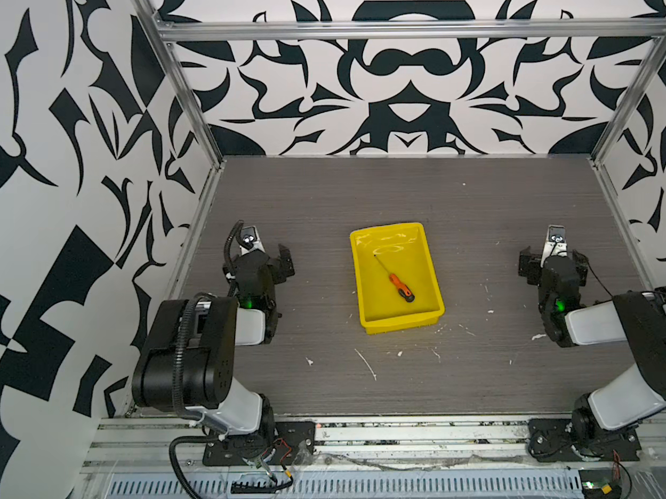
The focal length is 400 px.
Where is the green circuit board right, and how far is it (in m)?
(601, 491), 0.713 m
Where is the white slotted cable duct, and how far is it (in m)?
(529, 484), 0.716 m
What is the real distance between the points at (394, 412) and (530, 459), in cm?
26.0
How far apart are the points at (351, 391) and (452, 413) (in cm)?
20.7
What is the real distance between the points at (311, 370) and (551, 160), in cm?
91.4
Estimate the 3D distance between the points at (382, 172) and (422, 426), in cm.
70.9
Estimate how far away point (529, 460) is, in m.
0.739
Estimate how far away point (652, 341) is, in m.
0.478
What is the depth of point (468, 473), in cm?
72.6
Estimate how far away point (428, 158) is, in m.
1.285
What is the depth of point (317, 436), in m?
0.768
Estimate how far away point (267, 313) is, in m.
0.721
